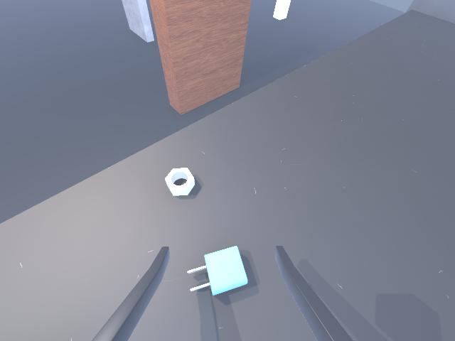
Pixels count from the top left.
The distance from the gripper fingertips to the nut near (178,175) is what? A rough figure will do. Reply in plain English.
Straight-line range from the fingertips to the nut near (178,175): 0.10 m.
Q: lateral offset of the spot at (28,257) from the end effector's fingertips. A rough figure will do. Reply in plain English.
The arm's lateral step to align the jaws with the spot at (28,257) is 0.16 m to the left.
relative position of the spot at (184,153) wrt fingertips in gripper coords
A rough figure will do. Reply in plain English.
The arm brings its fingertips to the spot at (184,153) by translating the gripper 0.05 m to the left, 0.05 m up and 0.12 m forward.
